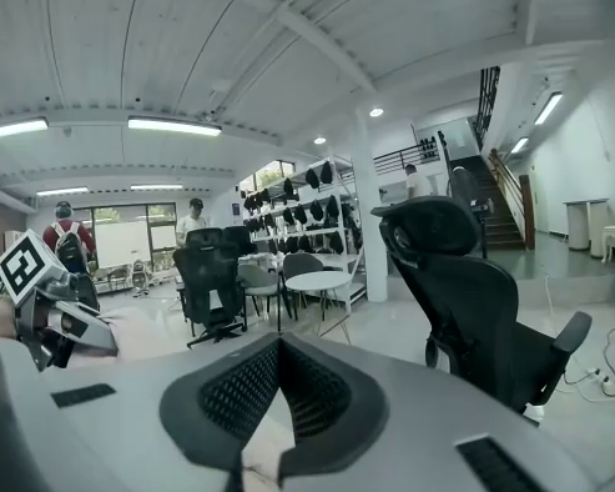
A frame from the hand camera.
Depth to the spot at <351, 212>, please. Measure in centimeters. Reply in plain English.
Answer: Maybe 229 cm.
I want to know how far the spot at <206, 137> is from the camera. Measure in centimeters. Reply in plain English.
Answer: Estimated at 280 cm.
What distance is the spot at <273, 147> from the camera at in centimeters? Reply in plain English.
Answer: Maybe 339 cm.
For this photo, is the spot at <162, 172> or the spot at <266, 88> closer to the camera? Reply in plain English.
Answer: The spot at <266, 88> sits closer.
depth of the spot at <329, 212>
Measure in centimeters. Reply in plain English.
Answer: Roughly 218 cm from the viewpoint.
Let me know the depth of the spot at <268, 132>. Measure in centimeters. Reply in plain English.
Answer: Estimated at 312 cm.
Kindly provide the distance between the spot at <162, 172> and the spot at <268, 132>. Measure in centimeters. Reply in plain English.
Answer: ~265 cm
